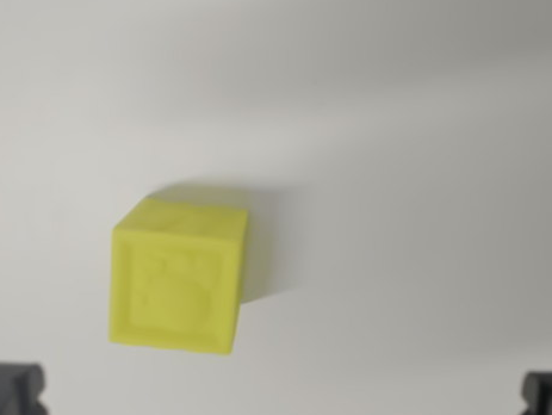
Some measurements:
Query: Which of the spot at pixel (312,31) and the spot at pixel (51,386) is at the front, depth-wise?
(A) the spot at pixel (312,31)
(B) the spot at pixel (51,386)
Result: A
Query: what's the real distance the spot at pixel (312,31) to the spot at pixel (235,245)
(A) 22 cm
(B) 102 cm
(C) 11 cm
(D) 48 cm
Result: C
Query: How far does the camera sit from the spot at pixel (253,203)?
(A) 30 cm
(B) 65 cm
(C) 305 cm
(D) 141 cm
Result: A
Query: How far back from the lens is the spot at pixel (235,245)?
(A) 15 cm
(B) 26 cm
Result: B
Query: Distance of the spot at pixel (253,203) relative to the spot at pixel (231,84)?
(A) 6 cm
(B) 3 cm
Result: A
